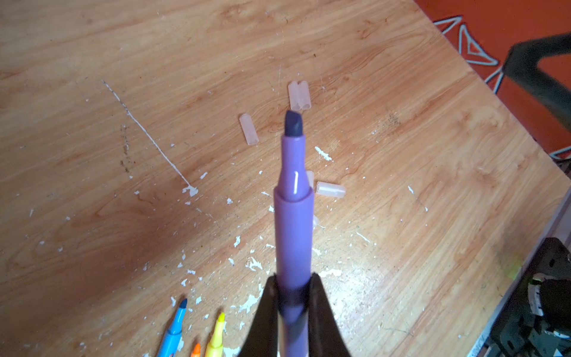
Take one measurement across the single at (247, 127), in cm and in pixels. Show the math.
Actual size ≈ 4.1 cm
Edges: (243, 113), (253, 144)
Size in the image = √((253 - 243)² + (144 - 113)²) = 33 px
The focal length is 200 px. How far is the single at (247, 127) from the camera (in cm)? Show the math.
Distance = focal length · actual size / size in the image = 200 · 4.1 / 33 = 24.8 cm
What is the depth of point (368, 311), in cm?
23.9
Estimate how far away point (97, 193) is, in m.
0.22
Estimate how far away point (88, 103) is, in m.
0.24
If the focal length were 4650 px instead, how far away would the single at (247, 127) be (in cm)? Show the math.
Distance = focal length · actual size / size in the image = 4650 · 4.1 / 33 = 577.7 cm
